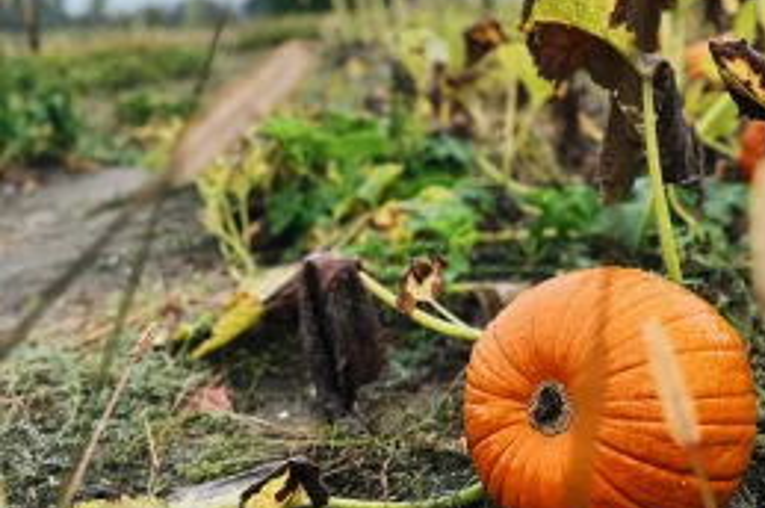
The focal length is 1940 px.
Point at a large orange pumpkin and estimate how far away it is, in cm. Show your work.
Position in the image: (630, 420)
Opposite edges: (477, 344), (739, 482)
Size in pixels = √((739 − 477)² + (482 − 344)²) = 296 px
True size ≈ 23.4 cm
Distance from the camera = focal length × true size ÷ size in pixels = 1940 × 23.4 ÷ 296 = 153.4 cm
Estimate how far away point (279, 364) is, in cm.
207.3
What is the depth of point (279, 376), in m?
2.045
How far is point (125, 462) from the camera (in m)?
1.838
